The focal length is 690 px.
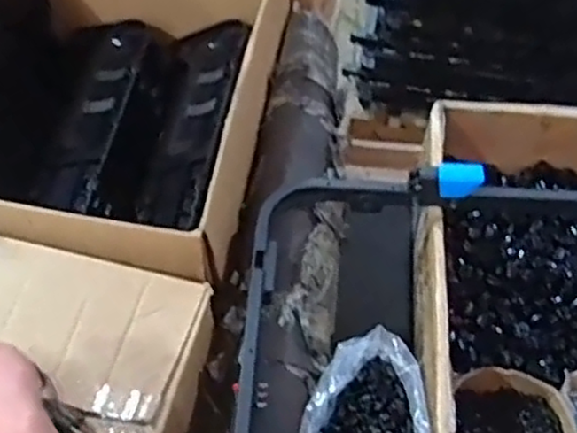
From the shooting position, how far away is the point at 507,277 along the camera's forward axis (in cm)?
95.7

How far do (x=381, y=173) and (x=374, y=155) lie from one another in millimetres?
34

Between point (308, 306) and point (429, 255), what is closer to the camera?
point (308, 306)

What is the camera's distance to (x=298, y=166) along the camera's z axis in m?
0.917

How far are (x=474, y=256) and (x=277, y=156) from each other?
0.311 m

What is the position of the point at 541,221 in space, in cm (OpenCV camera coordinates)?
(36.9, 1.0, 101.6)

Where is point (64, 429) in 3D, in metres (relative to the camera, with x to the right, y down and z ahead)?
(-0.217, 0.207, 0.647)

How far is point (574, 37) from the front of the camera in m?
1.720

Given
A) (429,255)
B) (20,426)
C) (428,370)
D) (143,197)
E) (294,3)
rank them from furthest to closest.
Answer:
(294,3) → (143,197) → (429,255) → (428,370) → (20,426)

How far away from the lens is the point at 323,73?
1.043 m

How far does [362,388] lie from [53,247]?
39.0 cm

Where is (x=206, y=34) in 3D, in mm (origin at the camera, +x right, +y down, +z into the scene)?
(-137, -298, 1188)

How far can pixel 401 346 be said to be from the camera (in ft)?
2.590

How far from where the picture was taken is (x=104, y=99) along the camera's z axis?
1.115m

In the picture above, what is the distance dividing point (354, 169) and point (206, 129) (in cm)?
30.3

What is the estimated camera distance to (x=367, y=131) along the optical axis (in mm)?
2057

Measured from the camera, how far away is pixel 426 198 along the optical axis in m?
0.856

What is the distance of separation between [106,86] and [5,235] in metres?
0.400

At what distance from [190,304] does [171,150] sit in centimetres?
36.6

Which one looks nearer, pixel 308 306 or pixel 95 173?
pixel 308 306

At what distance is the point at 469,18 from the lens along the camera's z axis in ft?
6.032

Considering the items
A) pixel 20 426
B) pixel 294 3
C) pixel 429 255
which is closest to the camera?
pixel 20 426

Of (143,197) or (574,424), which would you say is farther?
(143,197)
